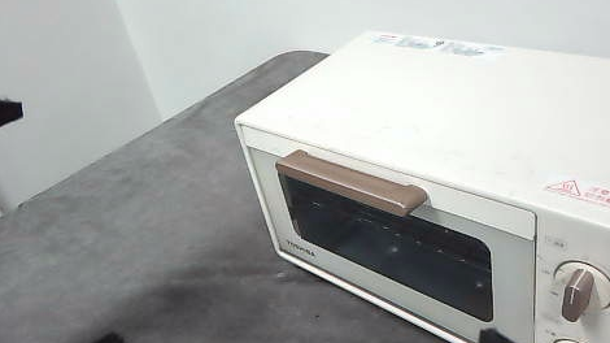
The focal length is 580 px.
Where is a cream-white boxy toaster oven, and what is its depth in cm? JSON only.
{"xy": [474, 186], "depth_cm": 39.2}
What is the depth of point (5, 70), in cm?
149.0
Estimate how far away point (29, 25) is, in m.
1.480
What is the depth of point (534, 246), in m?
0.382
